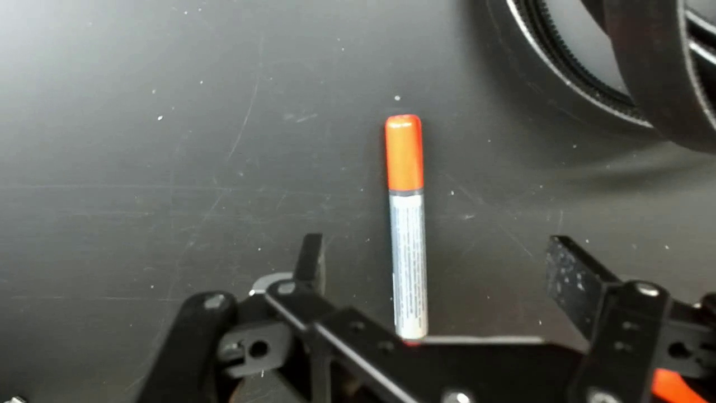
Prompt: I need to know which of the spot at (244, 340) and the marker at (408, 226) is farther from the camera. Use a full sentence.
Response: For the spot at (244, 340) versus the marker at (408, 226), the deeper object is the marker at (408, 226).

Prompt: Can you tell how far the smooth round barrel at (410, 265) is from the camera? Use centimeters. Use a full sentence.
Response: In this image, the depth of the smooth round barrel at (410, 265) is roughly 22.0 cm.

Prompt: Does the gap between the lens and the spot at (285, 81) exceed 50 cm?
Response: nope

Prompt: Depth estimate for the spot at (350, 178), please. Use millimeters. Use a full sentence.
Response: From the viewpoint of this photo, the spot at (350, 178) is 222 mm away.

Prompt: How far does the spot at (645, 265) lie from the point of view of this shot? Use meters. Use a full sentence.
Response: The depth of the spot at (645, 265) is 0.246 m.

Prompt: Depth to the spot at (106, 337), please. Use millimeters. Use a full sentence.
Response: The spot at (106, 337) is at a depth of 241 mm.

